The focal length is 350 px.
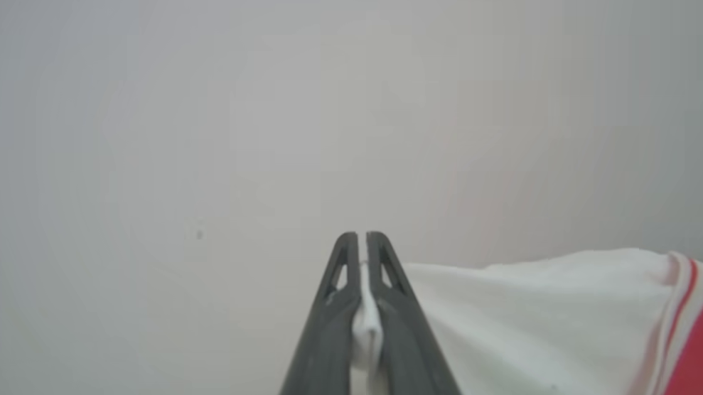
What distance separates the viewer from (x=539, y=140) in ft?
1.343

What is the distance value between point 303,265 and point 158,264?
17.8 cm

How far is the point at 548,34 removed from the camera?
0.433 metres

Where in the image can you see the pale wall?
[195,87]

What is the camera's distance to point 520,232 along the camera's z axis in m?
0.453

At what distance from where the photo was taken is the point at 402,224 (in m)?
0.426

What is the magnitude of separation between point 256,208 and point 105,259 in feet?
0.643

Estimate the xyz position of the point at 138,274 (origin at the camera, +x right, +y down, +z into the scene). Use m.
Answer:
(-0.263, 0.095, 0.435)

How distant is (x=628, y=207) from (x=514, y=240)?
0.566ft

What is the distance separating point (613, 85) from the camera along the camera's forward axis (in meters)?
0.406

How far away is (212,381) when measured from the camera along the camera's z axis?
1.612ft

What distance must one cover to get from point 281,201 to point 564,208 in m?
0.368

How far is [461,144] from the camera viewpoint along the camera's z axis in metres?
0.416

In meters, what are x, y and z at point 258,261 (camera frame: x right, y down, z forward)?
(-0.114, 0.078, 0.435)

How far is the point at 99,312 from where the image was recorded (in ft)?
1.449
